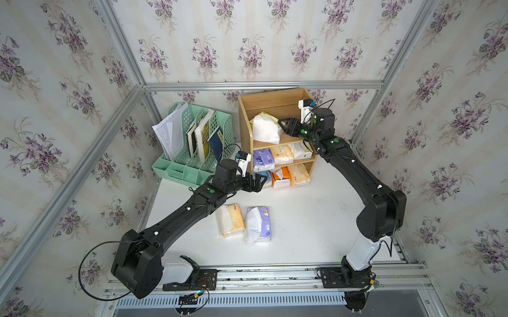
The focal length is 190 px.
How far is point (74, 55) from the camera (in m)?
0.622
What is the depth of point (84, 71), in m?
0.660
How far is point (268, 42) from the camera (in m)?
0.844
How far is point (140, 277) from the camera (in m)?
0.399
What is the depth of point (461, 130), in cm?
64.1
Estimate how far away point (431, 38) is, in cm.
73.7
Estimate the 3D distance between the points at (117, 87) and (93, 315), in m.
0.869
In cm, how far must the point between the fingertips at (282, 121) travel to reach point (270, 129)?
7.1
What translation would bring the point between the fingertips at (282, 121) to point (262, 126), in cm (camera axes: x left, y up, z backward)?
8.4, -2.5, 3.6
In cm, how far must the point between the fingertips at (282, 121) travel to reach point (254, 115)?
11.9
